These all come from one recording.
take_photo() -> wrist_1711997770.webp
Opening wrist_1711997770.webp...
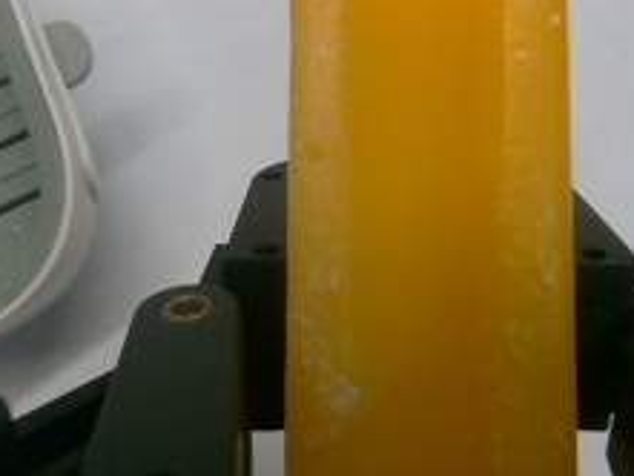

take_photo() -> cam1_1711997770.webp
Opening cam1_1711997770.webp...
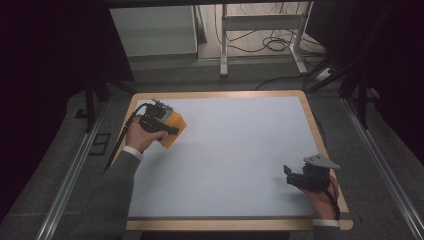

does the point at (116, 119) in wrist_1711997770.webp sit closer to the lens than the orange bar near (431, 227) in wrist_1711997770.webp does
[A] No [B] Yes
A
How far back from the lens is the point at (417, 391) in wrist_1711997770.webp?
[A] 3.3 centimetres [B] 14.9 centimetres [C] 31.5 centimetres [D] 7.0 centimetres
D
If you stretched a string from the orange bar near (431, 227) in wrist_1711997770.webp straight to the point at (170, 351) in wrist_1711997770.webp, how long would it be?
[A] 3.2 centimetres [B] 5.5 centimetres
A
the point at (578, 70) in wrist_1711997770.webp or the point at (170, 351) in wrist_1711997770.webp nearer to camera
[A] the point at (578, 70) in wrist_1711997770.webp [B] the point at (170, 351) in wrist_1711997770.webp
B
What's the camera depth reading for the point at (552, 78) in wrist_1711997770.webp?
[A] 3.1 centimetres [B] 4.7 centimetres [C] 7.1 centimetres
C
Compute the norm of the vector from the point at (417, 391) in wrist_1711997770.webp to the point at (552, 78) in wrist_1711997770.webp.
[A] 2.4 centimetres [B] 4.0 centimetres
B
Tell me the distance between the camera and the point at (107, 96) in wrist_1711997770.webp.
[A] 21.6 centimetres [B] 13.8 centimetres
A
